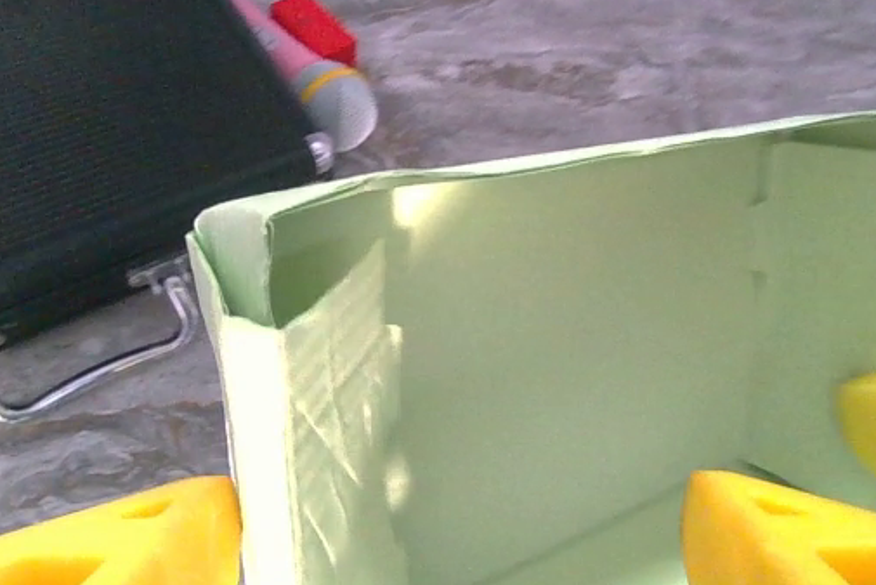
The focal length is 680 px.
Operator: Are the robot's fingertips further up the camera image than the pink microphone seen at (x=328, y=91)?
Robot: nope
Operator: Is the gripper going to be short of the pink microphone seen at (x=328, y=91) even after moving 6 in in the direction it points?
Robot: yep
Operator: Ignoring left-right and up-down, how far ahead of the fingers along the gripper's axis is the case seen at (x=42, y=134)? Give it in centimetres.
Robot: 25.5 cm
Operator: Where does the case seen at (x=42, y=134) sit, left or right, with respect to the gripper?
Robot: left
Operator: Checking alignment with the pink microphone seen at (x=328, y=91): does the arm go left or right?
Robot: left
